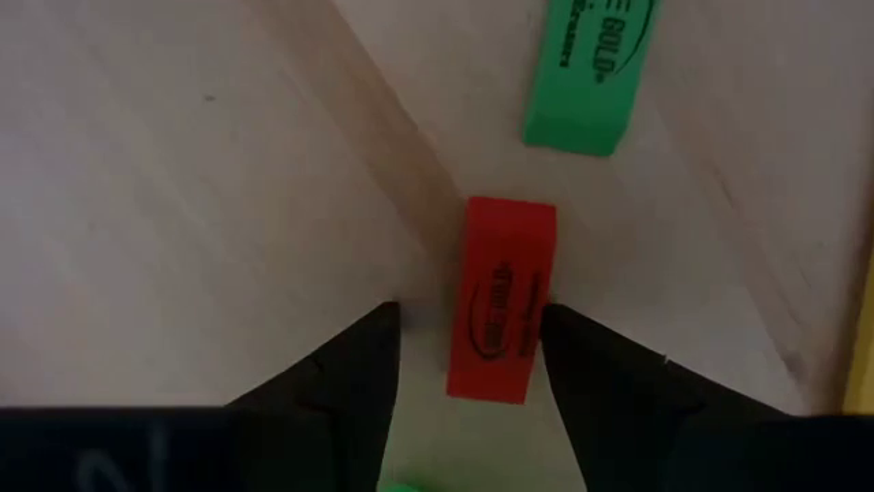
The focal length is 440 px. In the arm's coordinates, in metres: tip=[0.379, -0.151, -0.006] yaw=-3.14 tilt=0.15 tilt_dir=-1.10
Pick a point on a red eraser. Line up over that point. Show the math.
Red eraser: pixel (504, 321)
Going straight down, the gripper lands at: (480, 327)
Offset right in the image ≈ 0.005 m
Offset up in the image ≈ 0.004 m
Image right, in the arm's axes = (cos(yaw), sin(yaw)) = (cos(-3.14), sin(-3.14)) = (-1.000, -0.002)
Image up, in the arm's axes = (-sin(yaw), cos(yaw)) = (0.002, -1.000)
Move = offset right · image right + offset up · image up = 0.005 · (-1.000, -0.002) + 0.004 · (0.002, -1.000) = (-0.005, -0.004) m
New position = tip + move = (0.379, -0.151) + (-0.005, -0.004) = (0.374, -0.155) m
Length of the move = √((-0.005)² + (-0.004)²) = 0.006 m
Already lined up (within 0.02 m)? 0.006 < 0.02, so yes
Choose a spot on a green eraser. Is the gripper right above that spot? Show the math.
Green eraser: pixel (585, 75)
Going straight down, the gripper lands at: (480, 327)
Offset right in the image ≈ 0.019 m
Offset up in the image ≈ 0.056 m
Image right, in the arm's axes = (cos(yaw), sin(yaw)) = (cos(-3.14), sin(-3.14)) = (-1.000, -0.002)
Image up, in the arm's axes = (-sin(yaw), cos(yaw)) = (0.002, -1.000)
Move = offset right · image right + offset up · image up = 0.019 · (-1.000, -0.002) + 0.056 · (0.002, -1.000) = (-0.019, -0.056) m
New position = tip + move = (0.379, -0.151) + (-0.019, -0.056) = (0.360, -0.207) m
Length of the move = √((-0.019)² + (-0.056)²) = 0.059 m
Lined up (within 0.02 m)? 0.059 ≥ 0.02, so no
